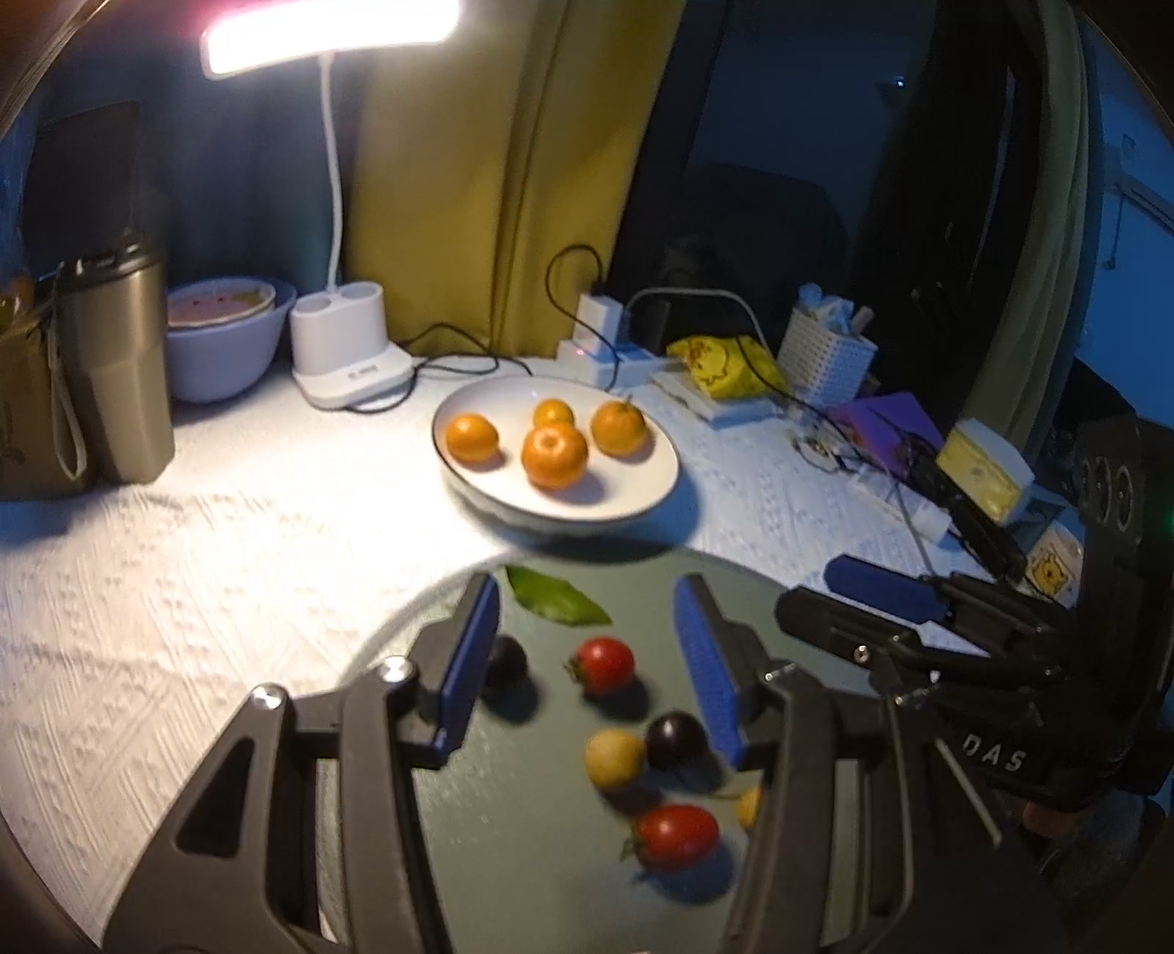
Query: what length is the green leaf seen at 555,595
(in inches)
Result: ~2.2in
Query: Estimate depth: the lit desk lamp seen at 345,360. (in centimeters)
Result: ~35.2cm
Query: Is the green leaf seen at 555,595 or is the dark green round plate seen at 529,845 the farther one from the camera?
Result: the green leaf
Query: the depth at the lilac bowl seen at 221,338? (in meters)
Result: ~0.238m
